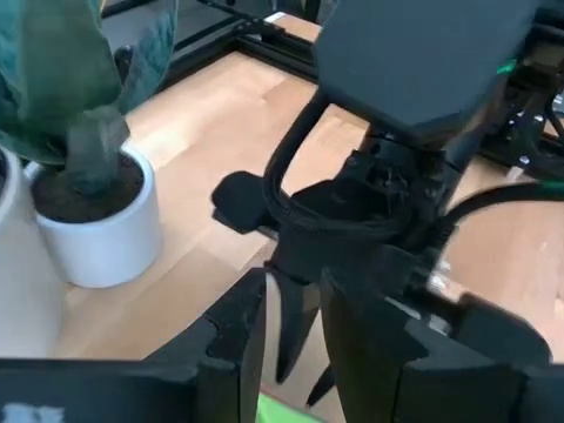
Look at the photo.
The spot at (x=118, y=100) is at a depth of 224 millimetres.
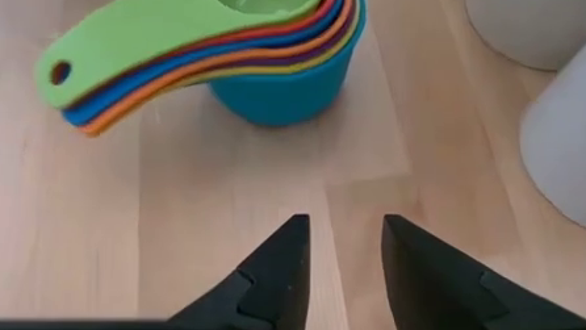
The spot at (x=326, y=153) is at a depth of 231 millimetres.
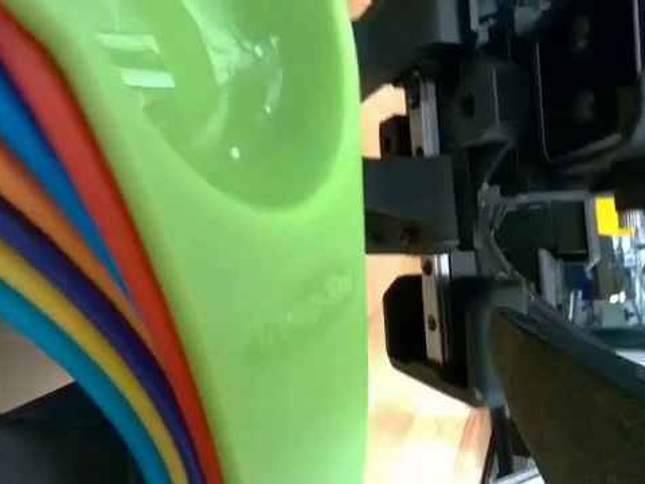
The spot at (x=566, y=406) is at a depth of 77 millimetres.
